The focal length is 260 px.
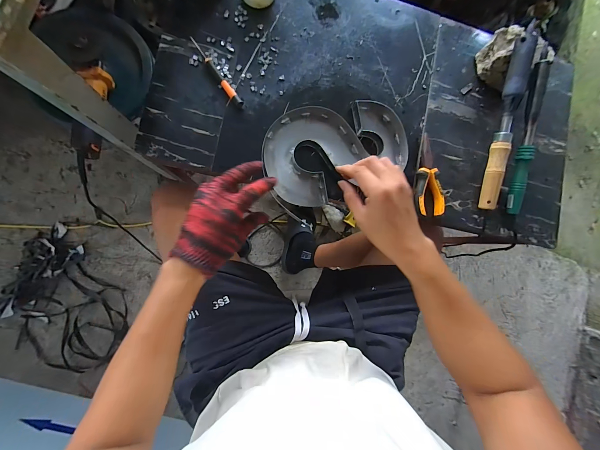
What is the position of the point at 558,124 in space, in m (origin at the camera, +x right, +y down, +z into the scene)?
(0.534, -0.207, 0.536)

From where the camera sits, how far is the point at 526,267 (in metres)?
1.213

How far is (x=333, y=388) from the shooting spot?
366 mm

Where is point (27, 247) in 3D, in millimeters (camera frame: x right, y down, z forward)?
(-936, 78, 891)

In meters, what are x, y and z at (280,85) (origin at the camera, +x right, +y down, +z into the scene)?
(-0.036, -0.250, 0.464)

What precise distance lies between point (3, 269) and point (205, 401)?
97.7 centimetres

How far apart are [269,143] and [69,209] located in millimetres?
906

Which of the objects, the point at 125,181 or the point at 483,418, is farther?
the point at 125,181

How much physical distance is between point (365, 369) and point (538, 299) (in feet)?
4.337

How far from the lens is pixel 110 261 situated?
940mm

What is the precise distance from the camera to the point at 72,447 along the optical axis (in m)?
0.272

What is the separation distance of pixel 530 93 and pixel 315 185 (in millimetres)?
421

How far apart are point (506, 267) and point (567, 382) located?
641 millimetres

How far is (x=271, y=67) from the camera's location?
463 mm

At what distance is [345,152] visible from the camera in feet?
1.571

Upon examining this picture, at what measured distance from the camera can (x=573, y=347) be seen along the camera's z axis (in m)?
1.250

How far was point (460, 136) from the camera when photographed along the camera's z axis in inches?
20.20

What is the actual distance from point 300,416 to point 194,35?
0.608 m

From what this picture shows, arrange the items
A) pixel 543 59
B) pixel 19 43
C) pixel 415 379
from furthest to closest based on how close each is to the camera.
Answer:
1. pixel 415 379
2. pixel 543 59
3. pixel 19 43

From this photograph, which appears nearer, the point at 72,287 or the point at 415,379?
the point at 72,287

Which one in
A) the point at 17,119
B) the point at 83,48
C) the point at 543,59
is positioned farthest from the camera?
the point at 17,119

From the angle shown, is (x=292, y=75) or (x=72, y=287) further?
(x=72, y=287)

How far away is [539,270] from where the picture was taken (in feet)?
4.015
